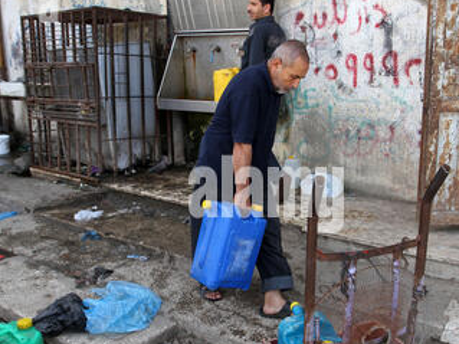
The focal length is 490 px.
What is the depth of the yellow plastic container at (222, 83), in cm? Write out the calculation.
Edges: (237, 67), (214, 101)
Actual size ≈ 44.0 cm
Size in pixels = √((237 − 214)² + (101 − 67)²) = 41 px
Distance from the camera = focal length × actual size / size in pixels = 490 × 44.0 / 41 = 525.9 cm
